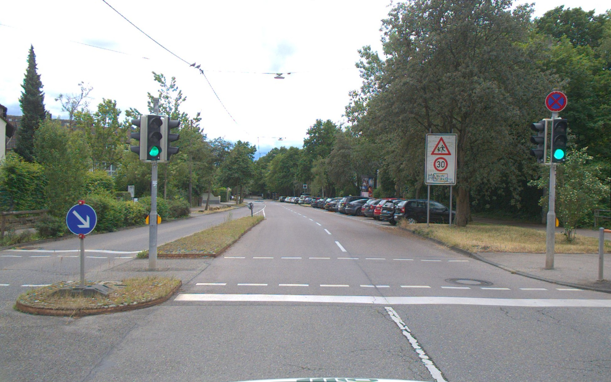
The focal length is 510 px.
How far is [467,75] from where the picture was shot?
753 inches

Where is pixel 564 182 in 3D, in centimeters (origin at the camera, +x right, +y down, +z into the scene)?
(795, -16, 1609)

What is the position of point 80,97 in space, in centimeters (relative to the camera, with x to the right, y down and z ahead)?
(-2134, -801, 4778)

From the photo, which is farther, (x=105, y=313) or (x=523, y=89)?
(x=523, y=89)

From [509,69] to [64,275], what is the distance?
1569cm

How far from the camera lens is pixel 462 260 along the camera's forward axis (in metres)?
12.7

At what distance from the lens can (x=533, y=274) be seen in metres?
10.3

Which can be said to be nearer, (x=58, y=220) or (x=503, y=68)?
(x=58, y=220)

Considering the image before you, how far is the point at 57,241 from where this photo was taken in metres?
16.3

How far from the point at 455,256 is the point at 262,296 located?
7.74 meters

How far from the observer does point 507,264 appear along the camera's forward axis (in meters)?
11.8

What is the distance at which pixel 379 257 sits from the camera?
511 inches

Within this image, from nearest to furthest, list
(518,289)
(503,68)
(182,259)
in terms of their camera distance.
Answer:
(518,289) → (182,259) → (503,68)

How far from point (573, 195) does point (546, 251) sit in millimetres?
2675

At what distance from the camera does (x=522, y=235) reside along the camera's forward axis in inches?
686

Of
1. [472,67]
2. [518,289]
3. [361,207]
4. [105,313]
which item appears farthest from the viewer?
[361,207]

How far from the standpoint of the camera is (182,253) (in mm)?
12511

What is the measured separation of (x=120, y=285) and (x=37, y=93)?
5719 cm

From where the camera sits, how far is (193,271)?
33.7 ft

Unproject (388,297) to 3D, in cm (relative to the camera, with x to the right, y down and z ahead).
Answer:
(118, 158, 778)

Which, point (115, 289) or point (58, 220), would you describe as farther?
point (58, 220)

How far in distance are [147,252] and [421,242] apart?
9.27 meters

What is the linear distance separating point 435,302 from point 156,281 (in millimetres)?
4370
